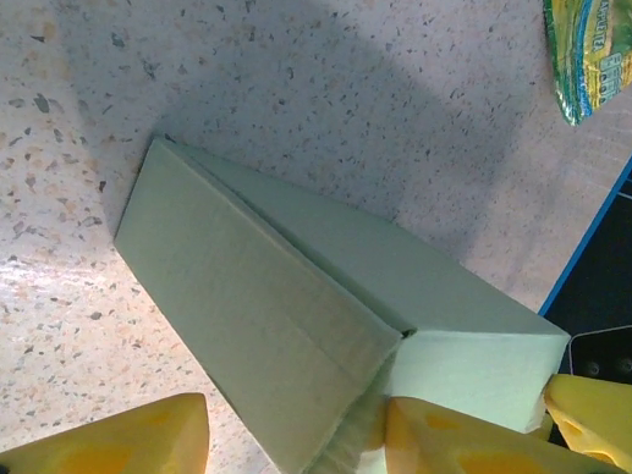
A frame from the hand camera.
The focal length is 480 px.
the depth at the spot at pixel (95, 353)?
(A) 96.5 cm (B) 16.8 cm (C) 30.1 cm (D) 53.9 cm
(B)
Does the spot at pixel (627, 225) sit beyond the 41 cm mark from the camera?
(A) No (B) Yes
(B)
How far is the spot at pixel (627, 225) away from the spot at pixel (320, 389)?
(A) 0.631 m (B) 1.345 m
(A)
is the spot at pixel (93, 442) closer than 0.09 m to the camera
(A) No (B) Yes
(B)
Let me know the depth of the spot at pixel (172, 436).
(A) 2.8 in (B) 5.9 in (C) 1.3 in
(A)
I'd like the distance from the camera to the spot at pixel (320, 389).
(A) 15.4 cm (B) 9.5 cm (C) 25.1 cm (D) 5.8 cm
(B)
